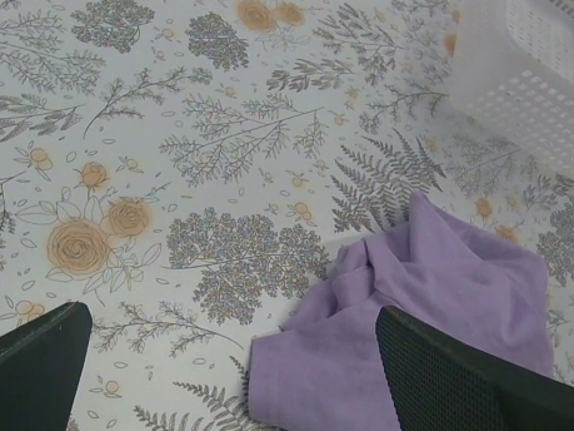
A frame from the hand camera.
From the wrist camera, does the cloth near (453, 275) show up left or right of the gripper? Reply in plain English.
To line up with the cloth, the gripper must shift right.
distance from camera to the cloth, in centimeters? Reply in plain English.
Relative to the camera, the cloth sits at a depth of 34.4 cm.
